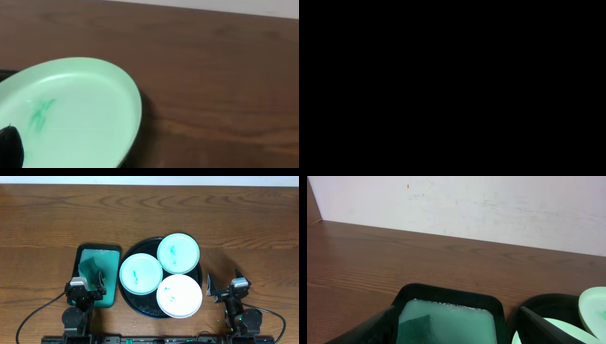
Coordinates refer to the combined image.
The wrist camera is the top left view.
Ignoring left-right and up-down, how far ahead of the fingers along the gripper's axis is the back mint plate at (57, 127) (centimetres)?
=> ~16.2cm
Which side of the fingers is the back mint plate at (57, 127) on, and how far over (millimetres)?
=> left: 108mm
